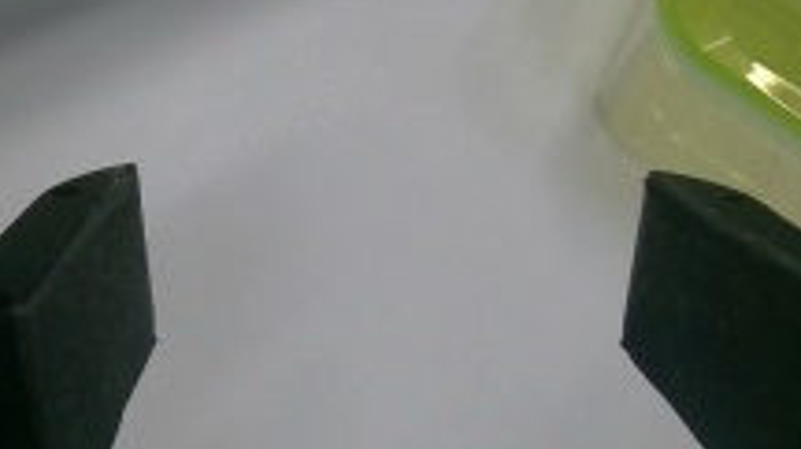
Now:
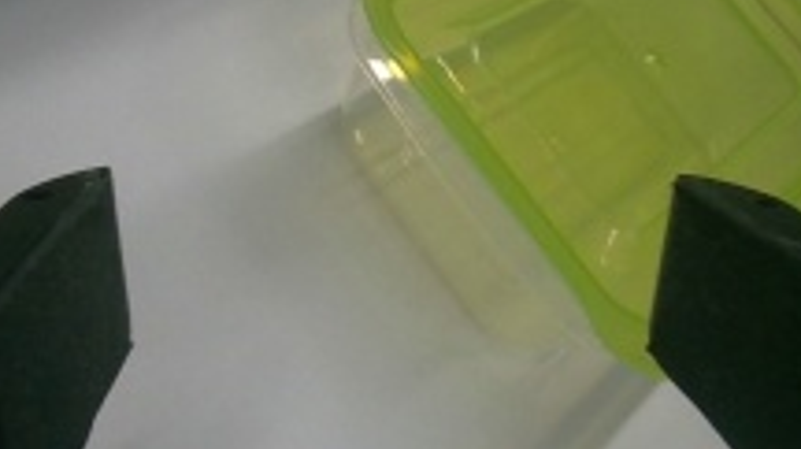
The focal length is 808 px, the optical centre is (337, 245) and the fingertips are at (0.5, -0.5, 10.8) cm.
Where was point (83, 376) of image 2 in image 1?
[113, 368]
